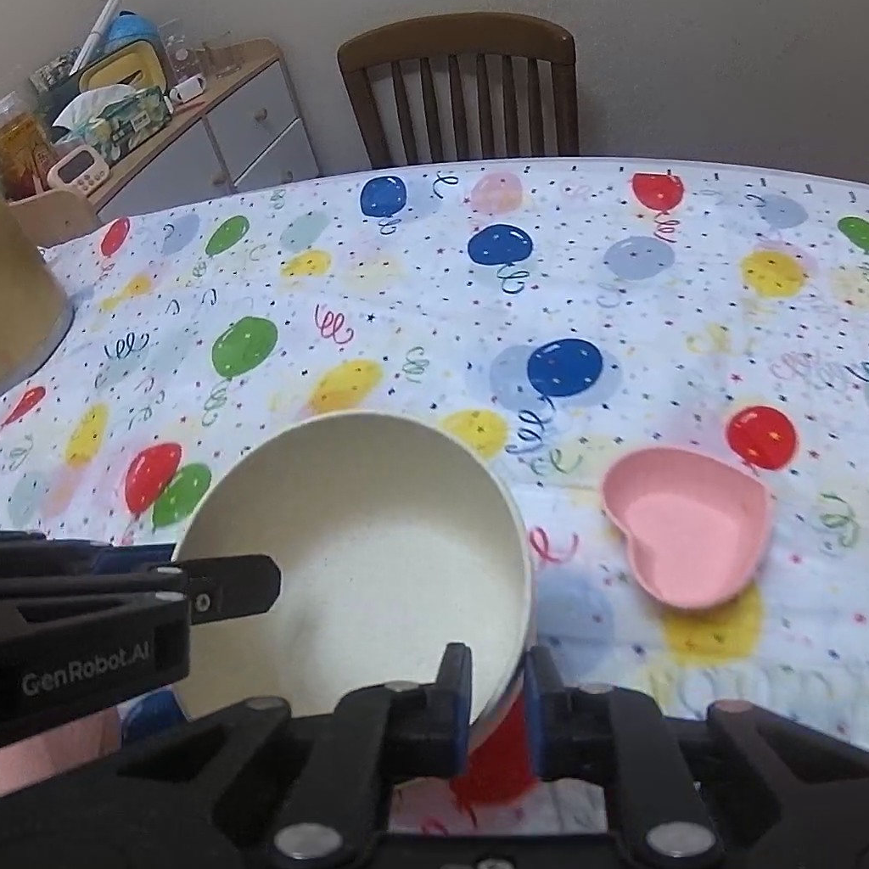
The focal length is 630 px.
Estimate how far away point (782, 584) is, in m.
0.24
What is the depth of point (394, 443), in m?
0.18
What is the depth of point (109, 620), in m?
0.10
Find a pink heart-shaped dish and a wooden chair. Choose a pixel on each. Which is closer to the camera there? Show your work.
Pink heart-shaped dish: pixel (690, 529), depth ≈ 26.1 cm
Wooden chair: pixel (461, 87), depth ≈ 93.9 cm
Comparison: 26.1 < 93.9
Closer to the camera: pink heart-shaped dish
